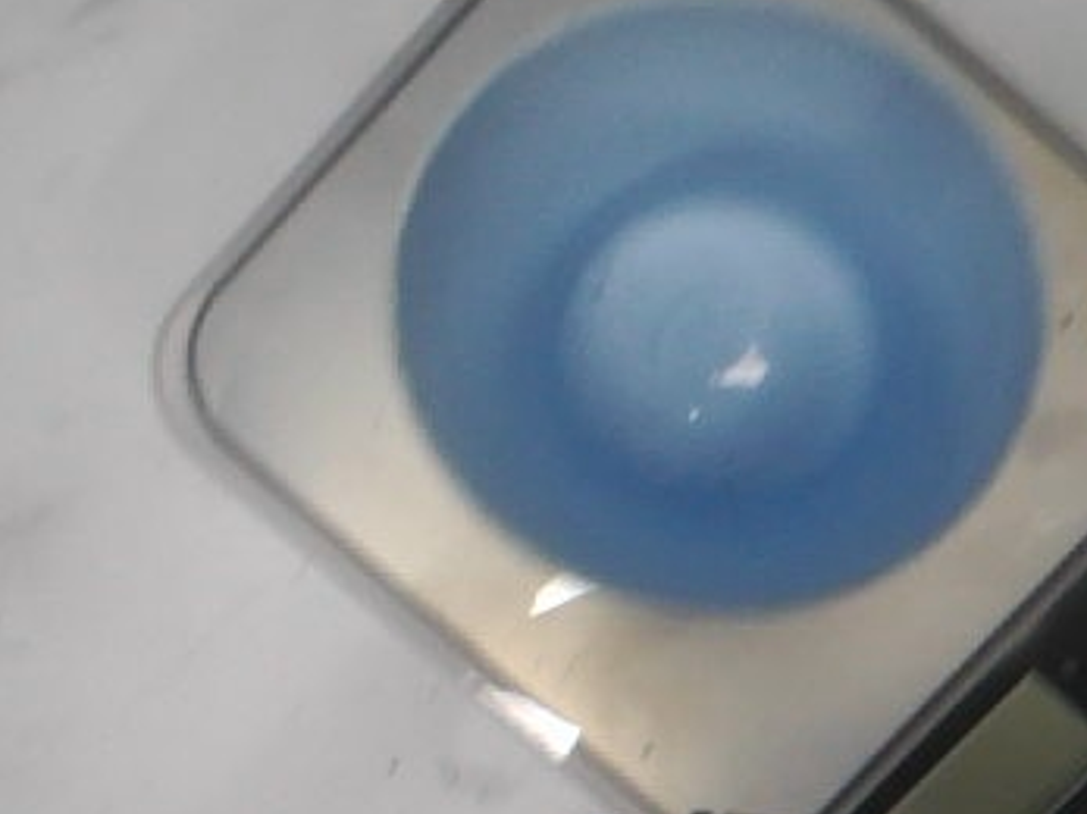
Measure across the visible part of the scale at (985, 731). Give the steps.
Real size ≈ 13.4 cm
Opposite edges: (546, 745), (1076, 152)
Size in pixels = √((1076 - 546)² + (745 - 152)²) = 795 px
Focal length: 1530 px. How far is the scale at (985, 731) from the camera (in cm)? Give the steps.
Depth = focal length · real size / size in pixels = 1530 · 13.4 / 795 = 25.8 cm
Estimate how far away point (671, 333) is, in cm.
25.6
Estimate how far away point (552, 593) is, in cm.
26.2
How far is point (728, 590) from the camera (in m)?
0.259
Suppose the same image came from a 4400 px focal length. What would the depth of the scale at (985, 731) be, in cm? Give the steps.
Depth = focal length · real size / size in pixels = 4400 · 13.4 / 795 = 74.2 cm
